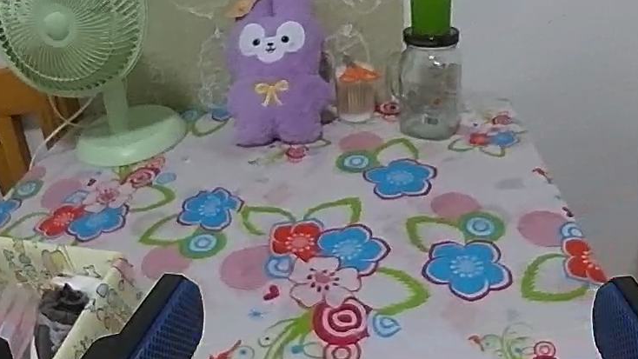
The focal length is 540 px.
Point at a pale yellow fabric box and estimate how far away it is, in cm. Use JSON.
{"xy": [2, 263], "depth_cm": 34.2}
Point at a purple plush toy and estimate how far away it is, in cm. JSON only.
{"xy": [277, 95], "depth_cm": 68.1}
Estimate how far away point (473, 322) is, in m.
0.41
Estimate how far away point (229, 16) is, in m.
0.73
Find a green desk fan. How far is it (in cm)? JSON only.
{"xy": [69, 9], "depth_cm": 52.1}
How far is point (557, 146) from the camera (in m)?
0.89
